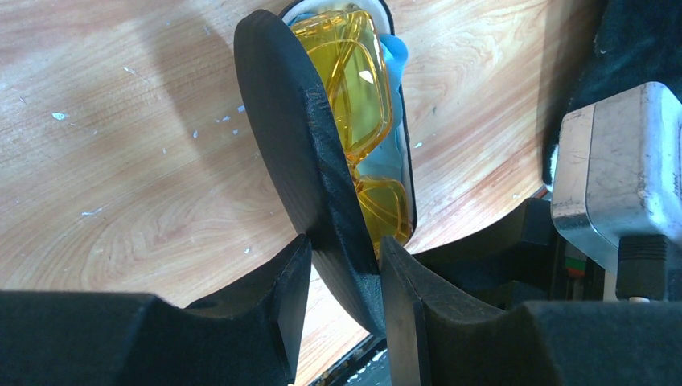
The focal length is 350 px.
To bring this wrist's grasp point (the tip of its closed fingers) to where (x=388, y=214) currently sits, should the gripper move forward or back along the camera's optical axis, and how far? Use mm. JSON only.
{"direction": "forward", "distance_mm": 54}

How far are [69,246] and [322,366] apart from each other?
0.194 m

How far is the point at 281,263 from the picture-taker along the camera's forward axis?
105mm

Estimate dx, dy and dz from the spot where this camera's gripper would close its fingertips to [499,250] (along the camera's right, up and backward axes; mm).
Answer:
(67, -5, -1)

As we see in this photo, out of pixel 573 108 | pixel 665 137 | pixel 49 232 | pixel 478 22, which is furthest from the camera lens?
pixel 573 108

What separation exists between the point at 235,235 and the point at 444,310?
0.458 feet

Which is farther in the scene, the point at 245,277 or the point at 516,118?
the point at 516,118

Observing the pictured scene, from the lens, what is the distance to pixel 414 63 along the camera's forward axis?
0.701ft

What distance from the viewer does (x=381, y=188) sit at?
0.641 feet

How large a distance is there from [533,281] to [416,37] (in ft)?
0.492

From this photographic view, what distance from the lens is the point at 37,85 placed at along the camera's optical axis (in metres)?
0.120

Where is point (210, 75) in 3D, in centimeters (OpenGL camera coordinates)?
(-6.0, 5.3, -15.0)

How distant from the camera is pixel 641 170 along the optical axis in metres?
0.077

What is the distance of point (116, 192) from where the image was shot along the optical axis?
0.145 metres

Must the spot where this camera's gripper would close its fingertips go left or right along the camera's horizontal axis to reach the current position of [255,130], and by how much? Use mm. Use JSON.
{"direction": "left", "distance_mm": 36}

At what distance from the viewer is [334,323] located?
25.8 centimetres

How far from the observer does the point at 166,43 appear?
137 millimetres

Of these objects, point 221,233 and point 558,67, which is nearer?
point 221,233

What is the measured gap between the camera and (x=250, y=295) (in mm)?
80

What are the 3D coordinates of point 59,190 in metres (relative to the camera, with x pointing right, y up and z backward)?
(-0.112, 0.003, -0.134)

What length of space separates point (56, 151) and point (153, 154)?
32 millimetres

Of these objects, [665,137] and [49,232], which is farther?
[49,232]

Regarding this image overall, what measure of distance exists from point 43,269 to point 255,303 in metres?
0.124

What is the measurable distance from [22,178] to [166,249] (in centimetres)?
6.1

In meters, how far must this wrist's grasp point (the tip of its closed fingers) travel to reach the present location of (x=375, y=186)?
0.053

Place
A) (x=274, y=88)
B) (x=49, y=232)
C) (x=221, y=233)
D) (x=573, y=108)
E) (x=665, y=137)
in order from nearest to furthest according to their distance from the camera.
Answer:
1. (x=665, y=137)
2. (x=274, y=88)
3. (x=49, y=232)
4. (x=221, y=233)
5. (x=573, y=108)

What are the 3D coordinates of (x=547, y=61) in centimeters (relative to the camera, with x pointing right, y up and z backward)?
(17.4, 11.7, -29.8)
